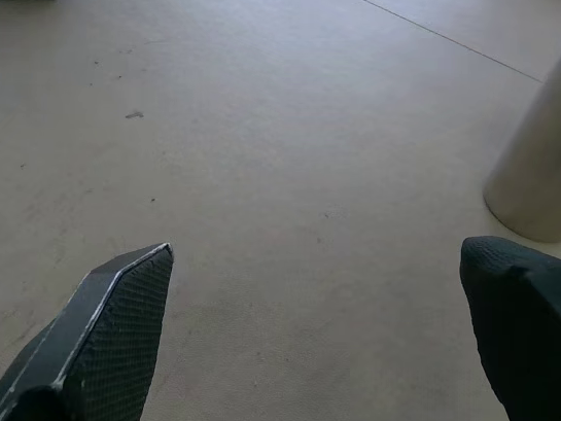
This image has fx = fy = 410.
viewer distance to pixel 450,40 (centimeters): 30.8
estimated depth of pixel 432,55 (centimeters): 28.8
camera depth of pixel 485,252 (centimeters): 8.5
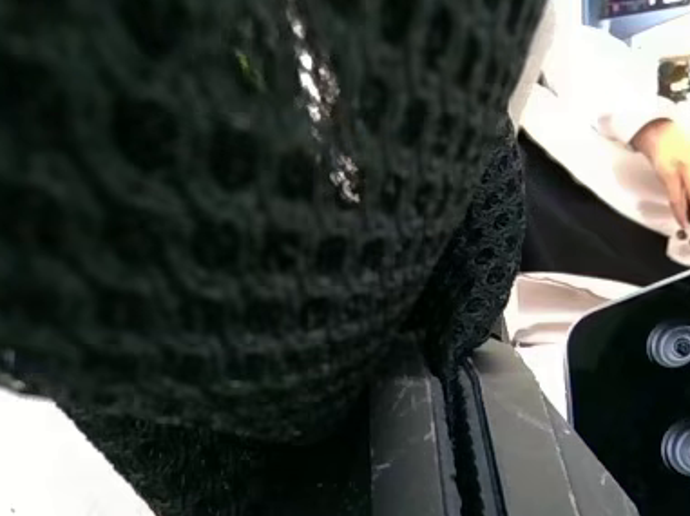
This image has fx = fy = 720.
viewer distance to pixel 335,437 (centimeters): 7.1
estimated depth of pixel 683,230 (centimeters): 90.7
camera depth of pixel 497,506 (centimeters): 6.2
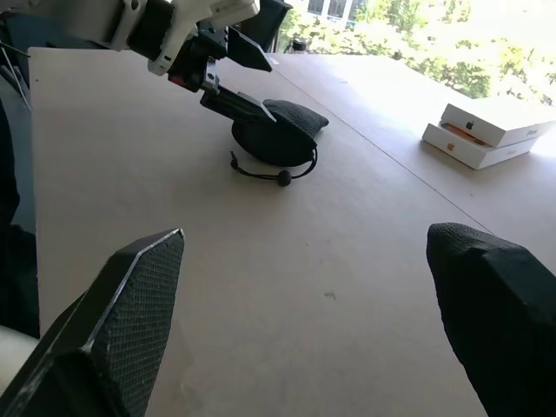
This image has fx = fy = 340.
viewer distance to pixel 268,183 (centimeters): 34.8
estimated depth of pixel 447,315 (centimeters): 8.1
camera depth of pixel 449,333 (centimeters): 8.2
